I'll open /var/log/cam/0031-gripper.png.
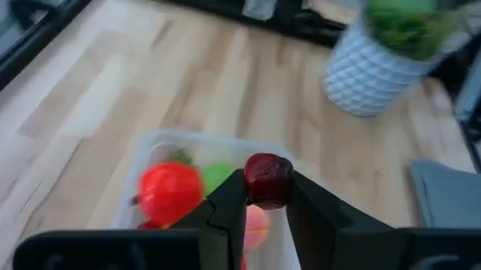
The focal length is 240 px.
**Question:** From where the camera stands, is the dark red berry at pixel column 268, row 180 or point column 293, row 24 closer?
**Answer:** Of the dark red berry at pixel column 268, row 180 and point column 293, row 24, the lower depth value goes to the dark red berry at pixel column 268, row 180.

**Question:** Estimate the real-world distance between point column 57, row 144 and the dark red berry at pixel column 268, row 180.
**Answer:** Measured in 3D, the distance from point column 57, row 144 to the dark red berry at pixel column 268, row 180 is 12.4 inches.

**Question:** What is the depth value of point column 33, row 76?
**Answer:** From the lens, point column 33, row 76 is about 13.5 inches away.

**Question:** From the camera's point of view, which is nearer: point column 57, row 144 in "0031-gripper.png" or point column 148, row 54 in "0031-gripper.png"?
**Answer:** Weighing point column 57, row 144 in "0031-gripper.png" against point column 148, row 54 in "0031-gripper.png" for camera distance, the nearer is point column 57, row 144 in "0031-gripper.png".

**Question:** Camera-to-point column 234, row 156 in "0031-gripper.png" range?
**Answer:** The distance from the camera to point column 234, row 156 in "0031-gripper.png" is 13.2 inches.

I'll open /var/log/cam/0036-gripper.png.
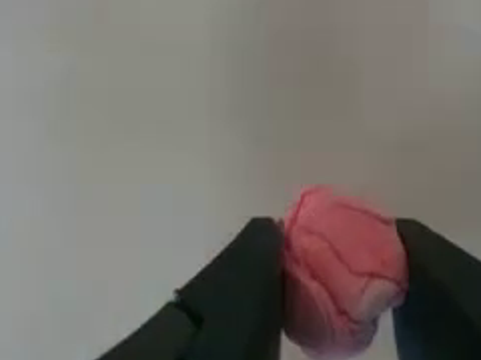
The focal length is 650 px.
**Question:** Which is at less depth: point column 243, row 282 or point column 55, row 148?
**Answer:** Between point column 55, row 148 and point column 243, row 282, the nearer to the camera turns out to be point column 243, row 282.

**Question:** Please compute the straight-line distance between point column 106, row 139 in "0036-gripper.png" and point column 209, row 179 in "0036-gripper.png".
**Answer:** distance from point column 106, row 139 in "0036-gripper.png" to point column 209, row 179 in "0036-gripper.png" is roughly 0.8 inches

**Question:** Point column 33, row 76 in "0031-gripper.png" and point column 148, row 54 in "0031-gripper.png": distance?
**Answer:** Measured point to point, point column 33, row 76 in "0031-gripper.png" and point column 148, row 54 in "0031-gripper.png" are 6.4 inches apart.

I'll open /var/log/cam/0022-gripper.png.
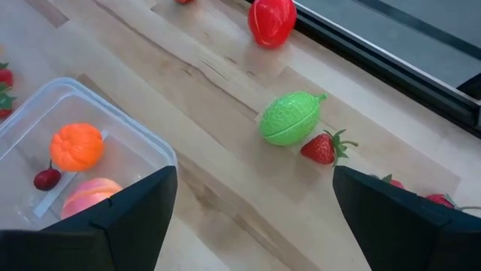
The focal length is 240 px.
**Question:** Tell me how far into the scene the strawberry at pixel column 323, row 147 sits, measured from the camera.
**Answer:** The scene depth at the strawberry at pixel column 323, row 147 is 9.6 inches.

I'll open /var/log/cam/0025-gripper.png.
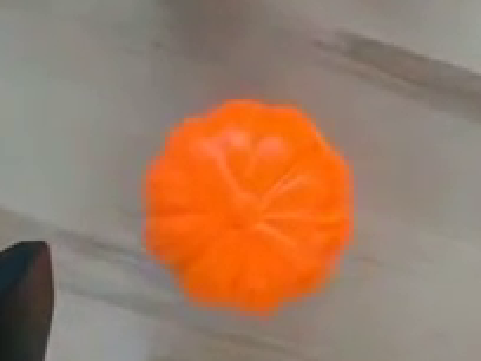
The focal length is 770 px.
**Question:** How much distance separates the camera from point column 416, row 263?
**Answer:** Point column 416, row 263 has a depth from the camera of 8.4 inches.

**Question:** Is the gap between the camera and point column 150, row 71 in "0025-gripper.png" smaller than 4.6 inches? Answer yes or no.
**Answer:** No

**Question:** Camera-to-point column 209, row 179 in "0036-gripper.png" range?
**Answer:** The distance from the camera to point column 209, row 179 in "0036-gripper.png" is 4.9 inches.

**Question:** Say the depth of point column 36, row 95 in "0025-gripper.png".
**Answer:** In camera coordinates, point column 36, row 95 in "0025-gripper.png" has a depth of 8.3 inches.

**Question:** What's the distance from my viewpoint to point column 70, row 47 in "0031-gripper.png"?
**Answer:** Relative to the camera, point column 70, row 47 in "0031-gripper.png" sits at a depth of 15.0 inches.

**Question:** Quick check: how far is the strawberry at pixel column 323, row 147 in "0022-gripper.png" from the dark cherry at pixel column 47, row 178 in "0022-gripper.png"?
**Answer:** Going straight from the strawberry at pixel column 323, row 147 in "0022-gripper.png" to the dark cherry at pixel column 47, row 178 in "0022-gripper.png" covers 11.6 inches.

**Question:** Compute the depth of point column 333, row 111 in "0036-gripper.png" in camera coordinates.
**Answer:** The camera sees point column 333, row 111 in "0036-gripper.png" at a depth of 4.7 inches.

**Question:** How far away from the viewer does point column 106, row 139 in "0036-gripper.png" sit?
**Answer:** Point column 106, row 139 in "0036-gripper.png" lies at roughly 4.9 inches from the camera.

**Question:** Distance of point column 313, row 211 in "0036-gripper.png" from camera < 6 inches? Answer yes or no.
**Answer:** Yes

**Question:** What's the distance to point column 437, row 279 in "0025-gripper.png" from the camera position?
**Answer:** The distance between the lens and point column 437, row 279 in "0025-gripper.png" is 8.4 inches.

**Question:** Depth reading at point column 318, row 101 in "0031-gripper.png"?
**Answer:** The range from the camera to point column 318, row 101 in "0031-gripper.png" is 16.5 inches.

